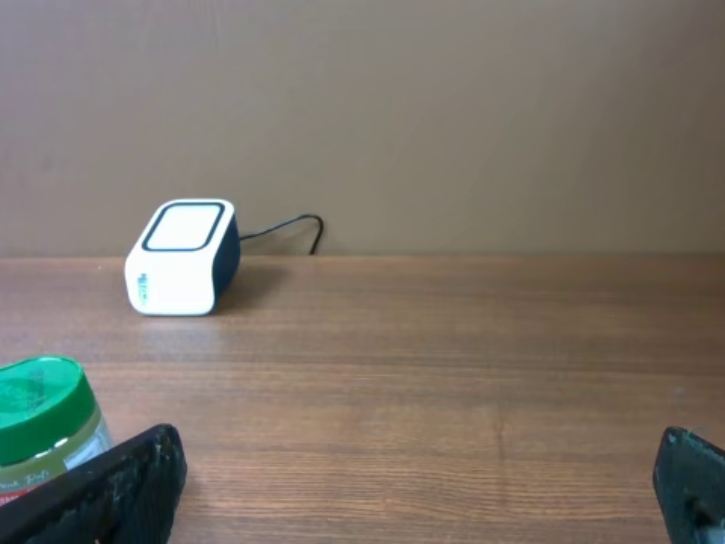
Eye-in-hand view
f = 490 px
Left/right offset of the green-lidded jar with respect to the end effector? Tell me briefly. Probably 20.5 centimeters to the left.
From the tips of the fingers, how far forward along the approach axis is the green-lidded jar? Tell me briefly. Around 12.1 centimeters forward.
